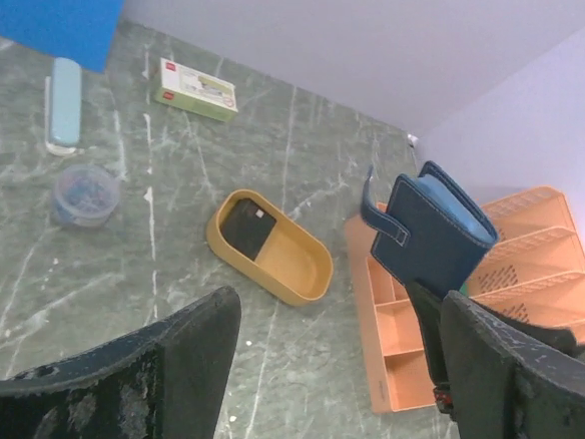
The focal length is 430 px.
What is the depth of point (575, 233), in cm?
78.4
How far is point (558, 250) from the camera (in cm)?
80.0
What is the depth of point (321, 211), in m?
0.752
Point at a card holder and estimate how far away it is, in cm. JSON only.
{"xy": [437, 235], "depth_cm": 29.5}
